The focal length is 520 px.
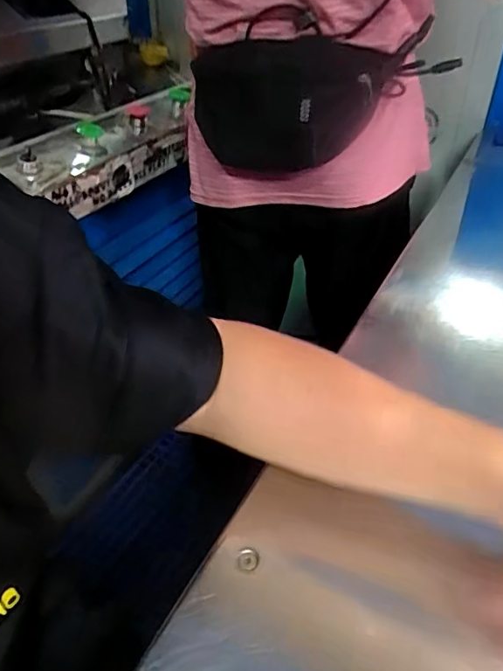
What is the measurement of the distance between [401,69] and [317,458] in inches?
21.12

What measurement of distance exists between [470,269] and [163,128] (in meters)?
0.759

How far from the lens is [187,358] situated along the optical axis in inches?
12.15

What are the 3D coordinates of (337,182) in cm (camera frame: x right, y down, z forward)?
(12.1, -21.6, 74.3)

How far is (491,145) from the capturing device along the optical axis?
1.015 metres

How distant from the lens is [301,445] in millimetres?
332

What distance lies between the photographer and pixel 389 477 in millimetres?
328

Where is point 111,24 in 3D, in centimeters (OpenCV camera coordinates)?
(-28.0, -61.6, 103.4)

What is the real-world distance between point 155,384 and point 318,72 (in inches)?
21.40

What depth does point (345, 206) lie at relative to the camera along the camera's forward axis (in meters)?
0.769

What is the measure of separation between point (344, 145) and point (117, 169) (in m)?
0.342

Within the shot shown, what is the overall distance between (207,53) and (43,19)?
31.2 centimetres

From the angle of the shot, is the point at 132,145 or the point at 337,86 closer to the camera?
the point at 337,86

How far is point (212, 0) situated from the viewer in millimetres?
696

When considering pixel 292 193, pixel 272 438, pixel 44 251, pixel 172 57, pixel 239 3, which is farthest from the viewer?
pixel 172 57

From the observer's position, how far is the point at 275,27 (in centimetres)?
67.7

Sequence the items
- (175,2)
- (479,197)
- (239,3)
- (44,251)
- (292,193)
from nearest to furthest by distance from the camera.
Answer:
(44,251) < (239,3) < (292,193) < (479,197) < (175,2)

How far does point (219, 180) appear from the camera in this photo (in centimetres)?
79.0

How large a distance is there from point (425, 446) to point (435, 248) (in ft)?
3.233

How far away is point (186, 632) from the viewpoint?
0.296 metres

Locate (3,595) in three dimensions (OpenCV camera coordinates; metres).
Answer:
(-0.137, 0.143, 0.275)

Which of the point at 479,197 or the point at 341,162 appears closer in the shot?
the point at 341,162

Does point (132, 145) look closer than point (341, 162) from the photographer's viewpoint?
No
